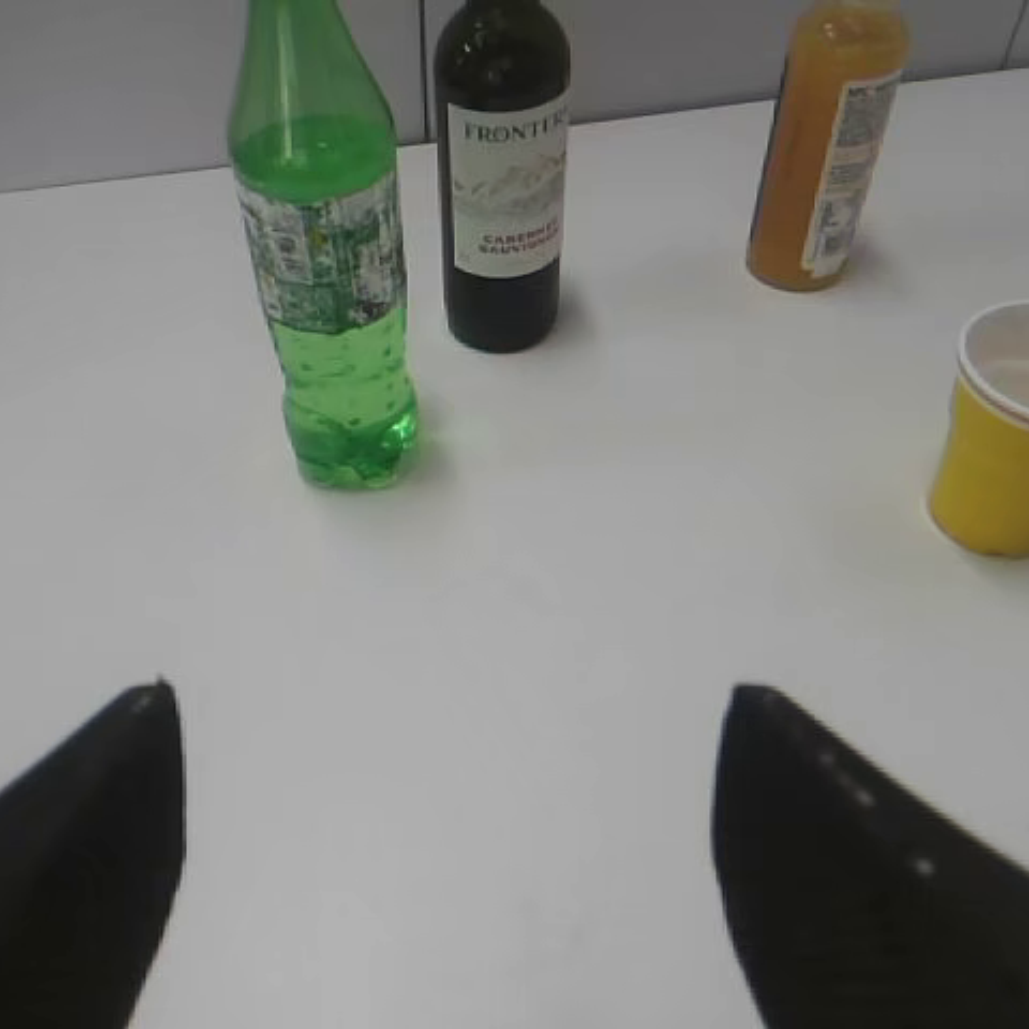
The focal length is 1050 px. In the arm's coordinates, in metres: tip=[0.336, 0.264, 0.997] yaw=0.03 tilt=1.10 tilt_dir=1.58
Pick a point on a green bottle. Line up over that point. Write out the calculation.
Green bottle: pixel (314, 133)
Where the gripper would land: below the image
Gap right in the image ≈ -0.041 m
Gap up in the image ≈ 0.280 m
Image right, in the arm's axes = (cos(yaw), sin(yaw)) = (cos(0.03), sin(0.03)) = (1.000, 0.030)
Image up, in the arm's axes = (-sin(yaw), cos(yaw)) = (-0.030, 1.000)
Move = gap right × image right + gap up × image up = -0.041 × (1.000, 0.030) + 0.280 × (-0.030, 1.000) = (-0.049, 0.279) m
Goal = tip + move = (0.336, 0.264) + (-0.049, 0.279) = (0.287, 0.543) m
Length of the move = √((-0.049)² + 0.279²) = 0.283 m
Lined up to begin with (within 0.02 m)? 0.283 ≥ 0.02, so no
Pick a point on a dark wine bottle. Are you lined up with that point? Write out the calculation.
Dark wine bottle: pixel (502, 63)
Where the gripper would land: below the image
Gap right in the image ≈ 0.030 m
Gap up in the image ≈ 0.369 m
Image right, in the arm's axes = (cos(yaw), sin(yaw)) = (cos(0.03), sin(0.03)) = (1.000, 0.030)
Image up, in the arm's axes = (-sin(yaw), cos(yaw)) = (-0.030, 1.000)
Move = gap right × image right + gap up × image up = 0.030 × (1.000, 0.030) + 0.369 × (-0.030, 1.000) = (0.019, 0.370) m
Goal = tip + move = (0.336, 0.264) + (0.019, 0.370) = (0.355, 0.634) m
Length of the move = √(0.019² + 0.370²) = 0.370 m
Lined up (within 0.02 m)? 0.370 ≥ 0.02, so no
